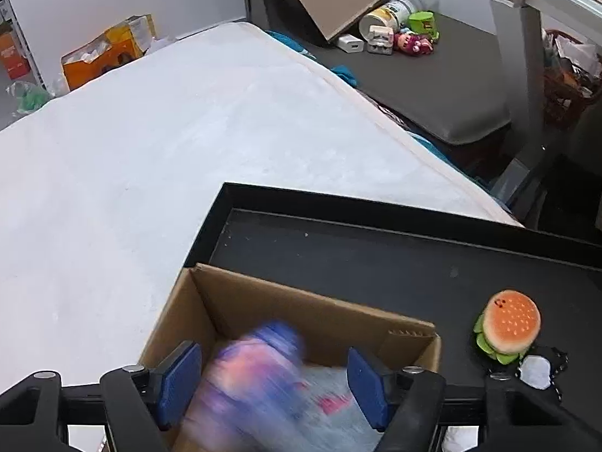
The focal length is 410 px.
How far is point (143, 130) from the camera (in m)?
0.490
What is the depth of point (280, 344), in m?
0.233
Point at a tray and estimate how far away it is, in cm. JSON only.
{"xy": [430, 265], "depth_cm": 33.4}
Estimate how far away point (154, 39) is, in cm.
132.0
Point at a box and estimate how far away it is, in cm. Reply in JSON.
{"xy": [214, 305], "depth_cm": 26.0}
